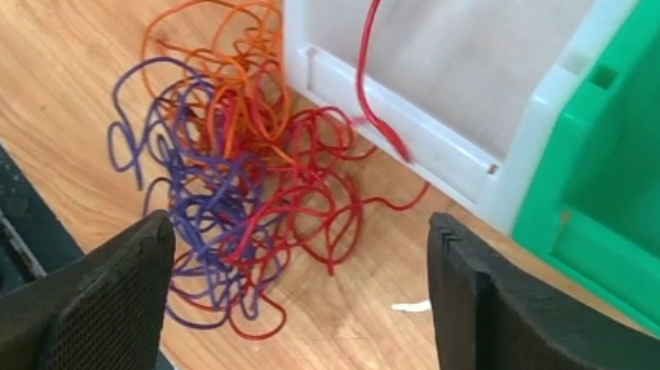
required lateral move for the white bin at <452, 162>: right
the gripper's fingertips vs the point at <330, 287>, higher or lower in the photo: higher
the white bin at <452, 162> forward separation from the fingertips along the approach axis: 76 millimetres
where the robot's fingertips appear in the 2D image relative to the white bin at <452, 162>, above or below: below
